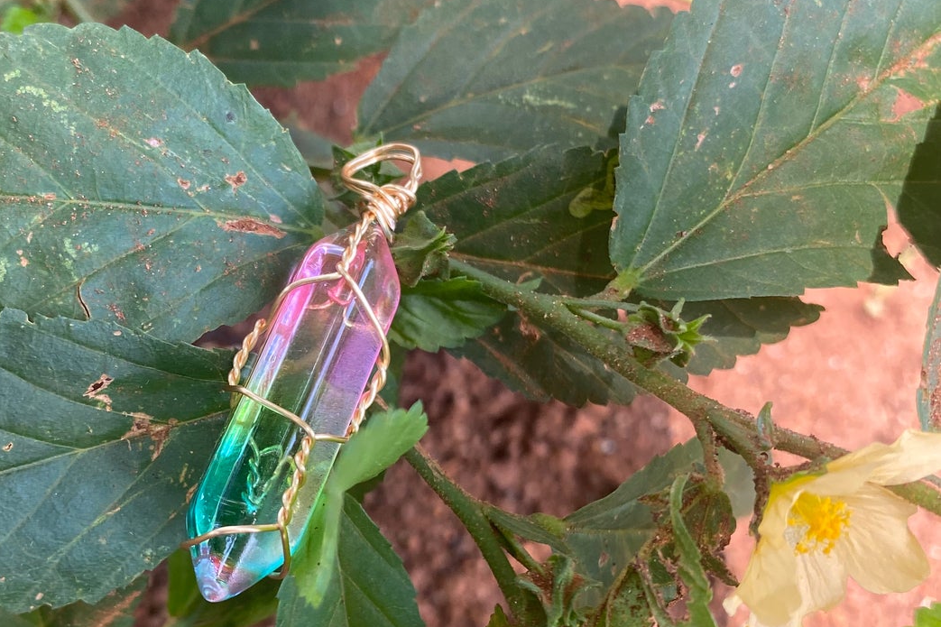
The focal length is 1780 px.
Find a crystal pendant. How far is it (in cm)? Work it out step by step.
Position in the image: (301, 383)
Opposite edges: (207, 599), (374, 227)
Size in pixels = √((374 − 207)² + (599 − 227)²) = 408 px
True size ≈ 4.0 cm
Depth = focal length × true size ÷ size in pixels = 1780 × 4.0 ÷ 408 = 17.5 cm
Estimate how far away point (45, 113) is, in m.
0.179
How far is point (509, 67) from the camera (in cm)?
21.5
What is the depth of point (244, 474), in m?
0.175
